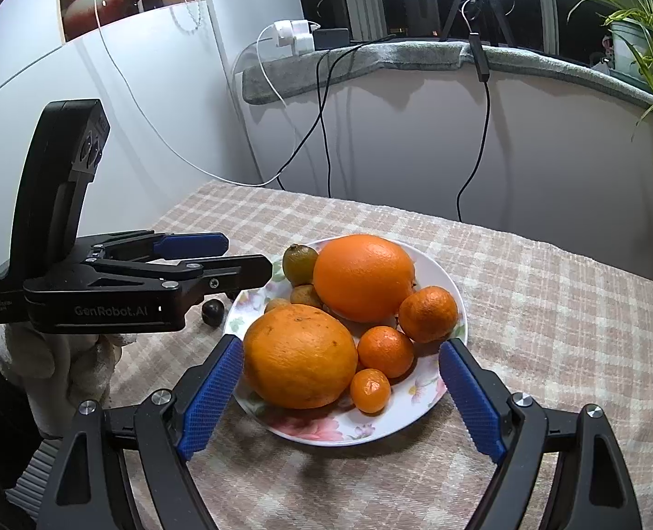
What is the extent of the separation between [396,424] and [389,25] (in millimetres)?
1300

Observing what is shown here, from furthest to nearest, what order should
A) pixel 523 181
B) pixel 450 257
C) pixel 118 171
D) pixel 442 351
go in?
pixel 118 171, pixel 523 181, pixel 450 257, pixel 442 351

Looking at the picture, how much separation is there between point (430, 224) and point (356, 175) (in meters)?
0.255

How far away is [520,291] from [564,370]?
0.281 feet

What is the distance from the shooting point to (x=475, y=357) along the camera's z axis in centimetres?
18.3

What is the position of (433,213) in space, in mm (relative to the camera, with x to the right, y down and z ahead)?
(188, -92, 475)

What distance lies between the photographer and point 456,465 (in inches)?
5.16

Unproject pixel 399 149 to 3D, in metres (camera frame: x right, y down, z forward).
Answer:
(0.119, -0.189, 0.429)

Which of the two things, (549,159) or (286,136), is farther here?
(286,136)

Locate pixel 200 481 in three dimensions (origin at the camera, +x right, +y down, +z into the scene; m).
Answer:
(-0.093, 0.155, 0.146)

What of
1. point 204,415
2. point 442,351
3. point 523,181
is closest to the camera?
point 204,415

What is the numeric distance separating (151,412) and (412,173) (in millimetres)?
472

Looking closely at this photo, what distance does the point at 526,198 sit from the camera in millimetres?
353

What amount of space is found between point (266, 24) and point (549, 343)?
78.9 cm

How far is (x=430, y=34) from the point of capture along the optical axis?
0.797 m

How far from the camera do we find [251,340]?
15.7 centimetres

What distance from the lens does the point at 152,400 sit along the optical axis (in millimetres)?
70

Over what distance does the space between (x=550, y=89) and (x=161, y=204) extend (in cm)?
65.4

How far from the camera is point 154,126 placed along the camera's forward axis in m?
0.402

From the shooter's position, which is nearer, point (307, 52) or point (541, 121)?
point (541, 121)

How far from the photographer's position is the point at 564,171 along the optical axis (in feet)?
0.936

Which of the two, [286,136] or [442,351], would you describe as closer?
[442,351]

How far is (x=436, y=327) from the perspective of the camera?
0.521 ft
